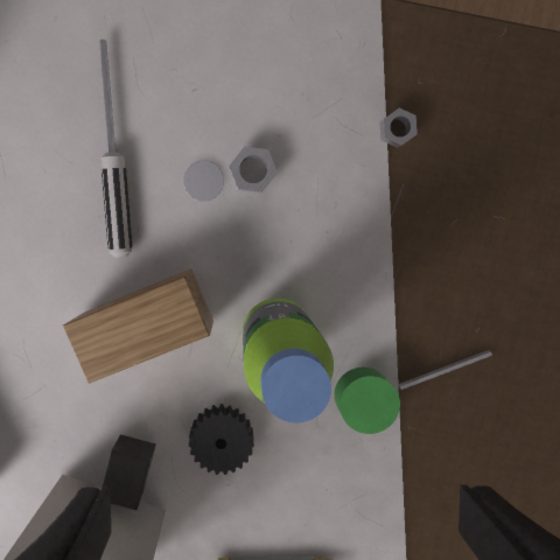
To aim directly at point x=221, y=187, the end effector must shift, in its own camera frame, up.
To aim directly at point x=43, y=158, the end effector must shift, in its own camera frame, up.
To aim directly at the coin at x=203, y=181, the end effector must shift, in its own camera frame, up.
The left/right displacement of the block at x=140, y=326 relative to the tool tip is 66 millimetres left.
To be in line with the cylinder at x=366, y=400, the fingertips should slide 70 millimetres right.
Counting only the direction the gripper points, the box at x=126, y=523 is ahead of the jaw tips by 196 millimetres.
